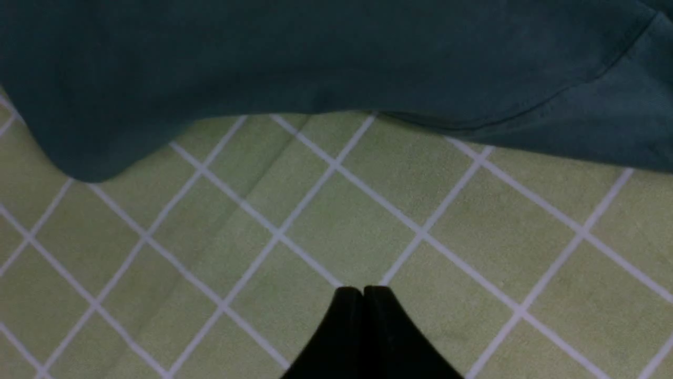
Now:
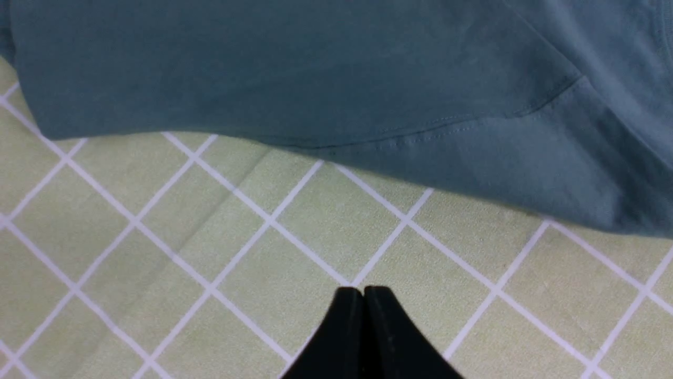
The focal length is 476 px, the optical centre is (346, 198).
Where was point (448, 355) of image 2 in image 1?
[528, 302]
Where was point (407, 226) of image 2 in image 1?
[481, 166]
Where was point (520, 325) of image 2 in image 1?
[609, 269]
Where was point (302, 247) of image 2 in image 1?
[369, 191]
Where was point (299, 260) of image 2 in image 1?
[366, 205]
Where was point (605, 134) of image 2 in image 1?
out of view
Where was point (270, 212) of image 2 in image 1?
[334, 156]
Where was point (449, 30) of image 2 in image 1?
out of view
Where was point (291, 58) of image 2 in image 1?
out of view
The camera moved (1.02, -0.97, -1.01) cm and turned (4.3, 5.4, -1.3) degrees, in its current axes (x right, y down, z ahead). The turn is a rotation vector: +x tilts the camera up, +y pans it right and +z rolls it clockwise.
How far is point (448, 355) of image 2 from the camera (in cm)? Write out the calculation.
In image 1: (528, 302)
Lens distortion: small
With the camera's turn undone = (528, 302) rotated by (-4.3, -5.4, 1.3) degrees = (478, 340)
Parallax in x = 478 - 448 = 30 px
Pixels from centre = 478 - 346 = 132 px
Depth = (focal length * move right - pixels from centre * move ahead) / parallax = (476 * 1.02 - 132 * (-1.01)) / 30 = (485.52 - (-133.32)) / 30 = 618.84 / 30 = 20.6 cm
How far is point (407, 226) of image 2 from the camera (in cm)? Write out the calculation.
In image 1: (481, 166)
Lens distortion: small
With the camera's turn undone = (481, 166) rotated by (-4.3, -5.4, 1.3) degrees = (434, 205)
Parallax in x = 434 - 407 = 27 px
Pixels from centre = 434 - 346 = 88 px
Depth = (focal length * move right - pixels from centre * move ahead) / parallax = (476 * 1.02 - 88 * (-1.01)) / 27 = (485.52 - (-88.88)) / 27 = 574.4 / 27 = 21.3 cm
